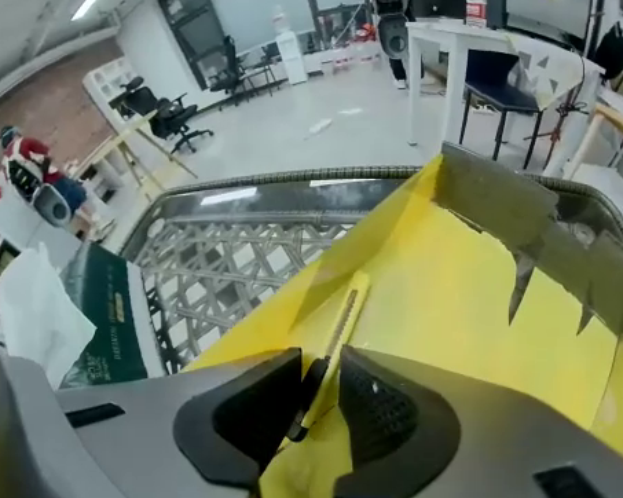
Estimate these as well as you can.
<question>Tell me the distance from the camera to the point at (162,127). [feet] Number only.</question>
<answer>6.4</answer>
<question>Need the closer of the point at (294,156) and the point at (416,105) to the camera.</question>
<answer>point at (416,105)</answer>
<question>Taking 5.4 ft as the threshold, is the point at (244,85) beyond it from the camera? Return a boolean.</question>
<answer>true</answer>
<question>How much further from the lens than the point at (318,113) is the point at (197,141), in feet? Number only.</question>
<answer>2.0</answer>
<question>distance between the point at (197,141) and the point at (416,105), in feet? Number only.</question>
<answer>9.1</answer>
